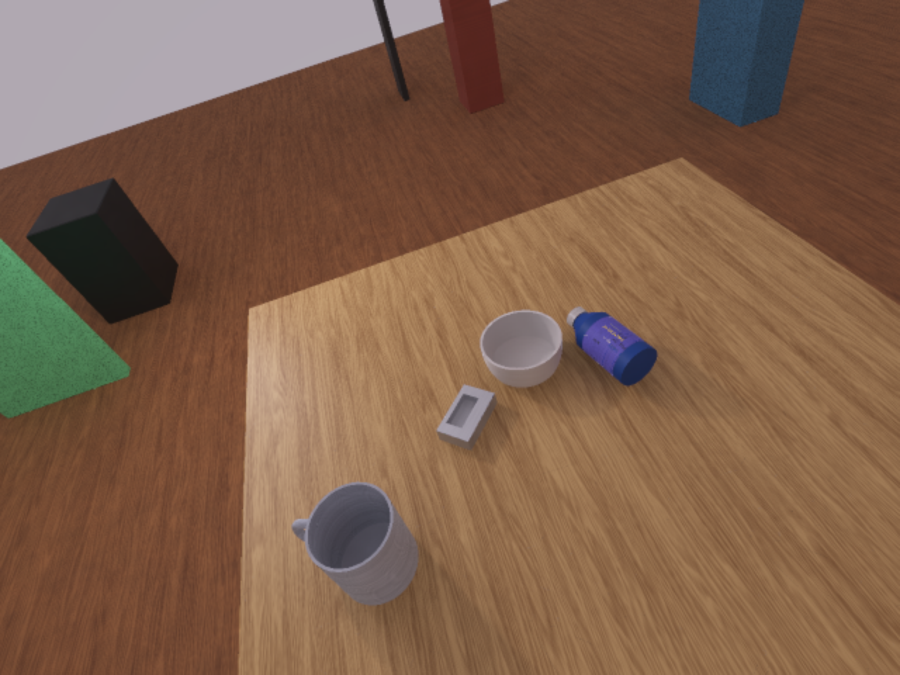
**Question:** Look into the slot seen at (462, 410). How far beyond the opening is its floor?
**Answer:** about 11mm

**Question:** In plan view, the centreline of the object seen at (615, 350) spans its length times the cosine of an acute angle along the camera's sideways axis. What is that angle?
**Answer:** about 60 degrees

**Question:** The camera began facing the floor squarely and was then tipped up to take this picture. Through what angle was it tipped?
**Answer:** about 46 degrees

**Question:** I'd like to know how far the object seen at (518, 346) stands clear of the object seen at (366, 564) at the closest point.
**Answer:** about 223mm

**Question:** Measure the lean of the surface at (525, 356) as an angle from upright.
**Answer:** about 90 degrees

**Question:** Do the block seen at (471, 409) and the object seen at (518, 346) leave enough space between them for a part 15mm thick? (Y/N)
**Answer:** Y

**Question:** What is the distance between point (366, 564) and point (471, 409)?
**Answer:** about 255mm

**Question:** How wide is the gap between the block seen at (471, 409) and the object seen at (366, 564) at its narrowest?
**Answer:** about 118mm

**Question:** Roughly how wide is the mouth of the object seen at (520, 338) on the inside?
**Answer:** about 104mm

